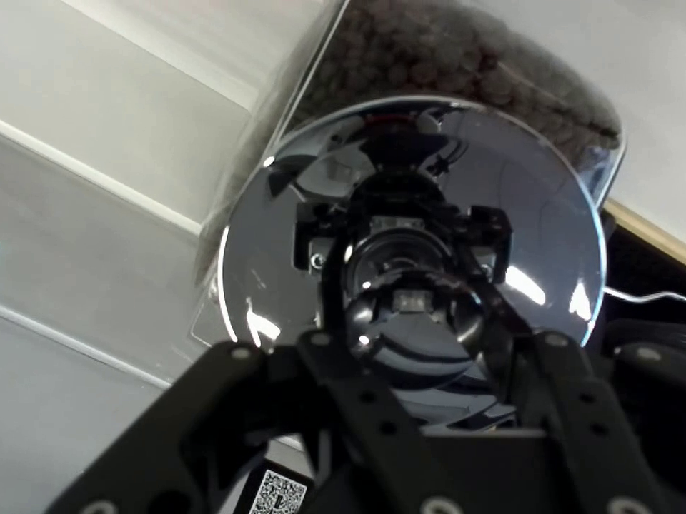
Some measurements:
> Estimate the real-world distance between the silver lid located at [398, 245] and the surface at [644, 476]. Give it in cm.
Roughly 9.3 cm
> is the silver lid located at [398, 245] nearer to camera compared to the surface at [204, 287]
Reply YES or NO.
YES
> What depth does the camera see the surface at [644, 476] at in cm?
Roughly 7.7 cm
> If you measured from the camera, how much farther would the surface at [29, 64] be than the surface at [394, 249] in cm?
Roughly 17.9 cm
